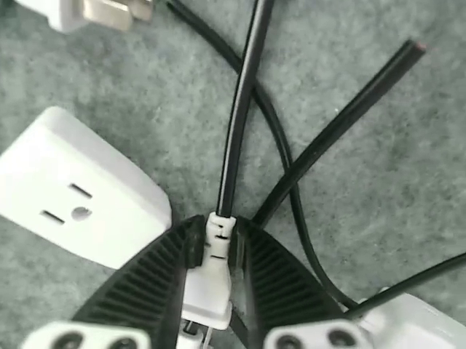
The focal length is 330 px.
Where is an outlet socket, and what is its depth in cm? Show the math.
Location: (72, 195)
Edge pixels: (47, 239), (117, 151)
Size in the image = sqrt((117 - 47)^2 + (239 - 151)^2) = 112 px
Actual size: about 3.7 cm
Distance from the camera = focal length * actual size / size in the image = 330 * 3.7 / 112 = 10.9 cm
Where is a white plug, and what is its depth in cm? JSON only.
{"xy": [208, 286], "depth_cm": 12.5}
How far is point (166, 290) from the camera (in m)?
0.09
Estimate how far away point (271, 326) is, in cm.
8.0
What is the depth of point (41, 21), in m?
0.10
